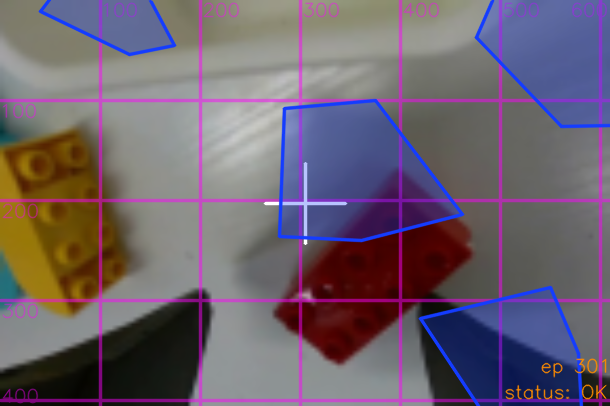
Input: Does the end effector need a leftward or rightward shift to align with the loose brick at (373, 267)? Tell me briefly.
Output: Hmm, right.
